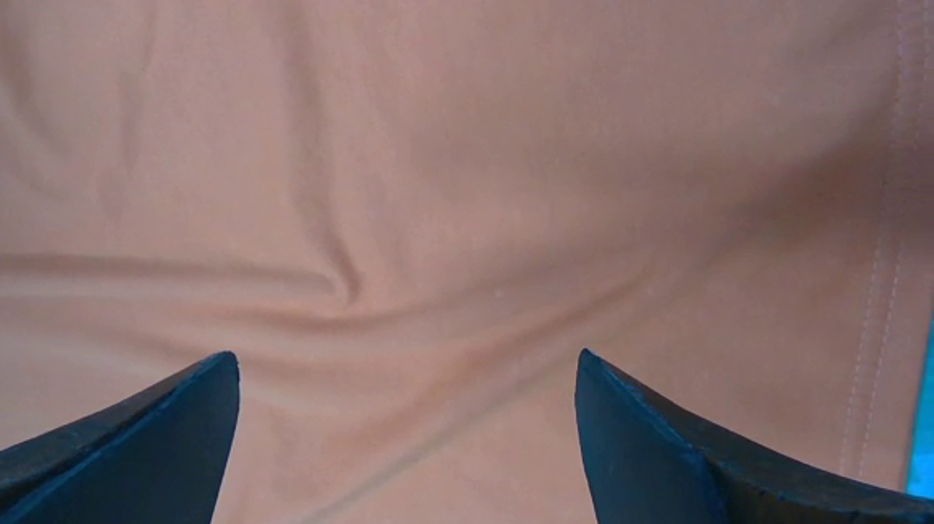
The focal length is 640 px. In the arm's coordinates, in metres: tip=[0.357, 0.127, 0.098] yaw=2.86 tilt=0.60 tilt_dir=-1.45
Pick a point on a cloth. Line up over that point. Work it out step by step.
Cloth: at (404, 155)
Spot straight below the gripper: (475, 268)
Gap right in the picture ≈ -0.025 m
Gap up in the picture ≈ 0.039 m
Picture right, in the arm's axes = (cos(yaw), sin(yaw)) = (cos(2.86), sin(2.86)) = (-0.961, 0.278)
Picture up, in the arm's axes = (-sin(yaw), cos(yaw)) = (-0.278, -0.961)
Move = gap right × picture right + gap up × picture up = -0.025 × (-0.961, 0.278) + 0.039 × (-0.278, -0.961) = (0.013, -0.044) m
Target = tip + move = (0.357, 0.127) + (0.013, -0.044) = (0.370, 0.083) m
Distance to move = √(0.013² + (-0.044)²) = 0.046 m
Lined up before moving (within 0.02 m)? 0.046 ≥ 0.02, so no
